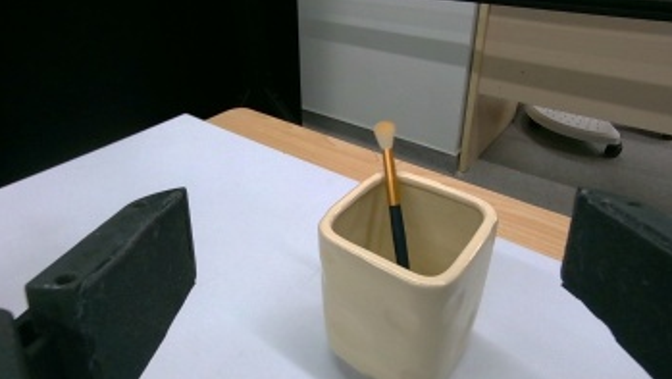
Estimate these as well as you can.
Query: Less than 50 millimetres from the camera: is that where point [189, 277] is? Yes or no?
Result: No
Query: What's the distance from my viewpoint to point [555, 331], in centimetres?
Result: 29.0 centimetres
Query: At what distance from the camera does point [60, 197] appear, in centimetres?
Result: 45.1 centimetres
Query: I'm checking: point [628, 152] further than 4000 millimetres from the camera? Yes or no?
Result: No
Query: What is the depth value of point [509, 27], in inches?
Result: 49.4 inches
